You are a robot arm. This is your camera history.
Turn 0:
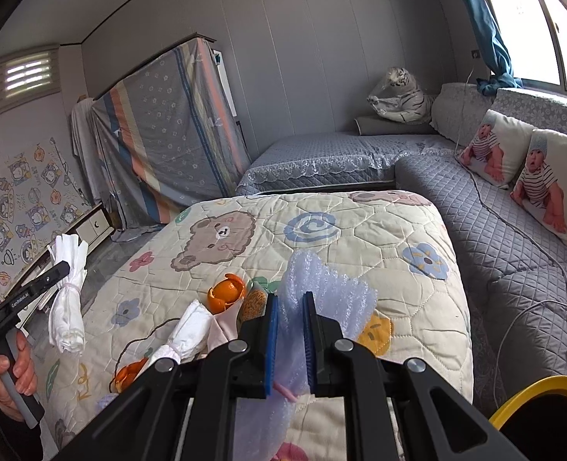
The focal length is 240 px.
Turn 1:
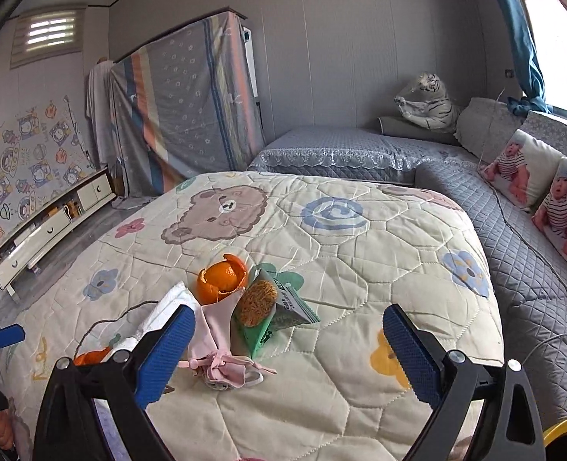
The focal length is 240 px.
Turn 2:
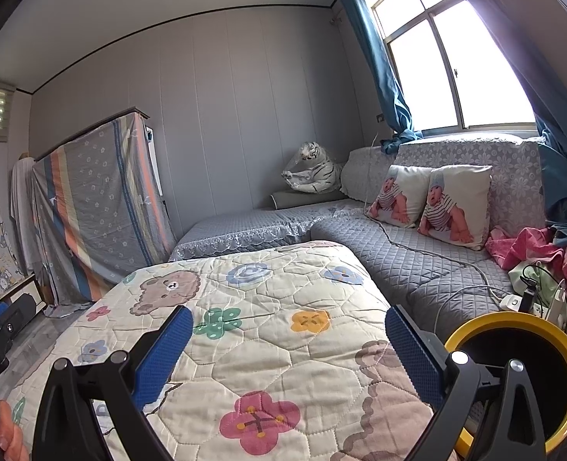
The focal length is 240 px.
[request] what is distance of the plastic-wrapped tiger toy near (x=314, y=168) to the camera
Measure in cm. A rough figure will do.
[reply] 229 cm
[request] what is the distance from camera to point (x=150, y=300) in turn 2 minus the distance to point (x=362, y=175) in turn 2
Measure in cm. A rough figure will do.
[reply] -147 cm
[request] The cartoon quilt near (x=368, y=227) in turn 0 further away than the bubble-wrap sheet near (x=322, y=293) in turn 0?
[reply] yes
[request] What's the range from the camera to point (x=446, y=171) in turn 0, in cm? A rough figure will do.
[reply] 90 cm
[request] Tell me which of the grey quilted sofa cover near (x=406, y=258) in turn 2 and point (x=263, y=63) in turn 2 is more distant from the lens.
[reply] point (x=263, y=63) in turn 2
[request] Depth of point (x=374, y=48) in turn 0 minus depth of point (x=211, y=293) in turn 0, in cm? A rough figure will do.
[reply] 129 cm
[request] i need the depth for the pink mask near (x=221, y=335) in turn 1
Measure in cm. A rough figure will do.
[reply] 20 cm
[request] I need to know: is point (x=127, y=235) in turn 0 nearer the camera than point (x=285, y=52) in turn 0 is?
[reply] no
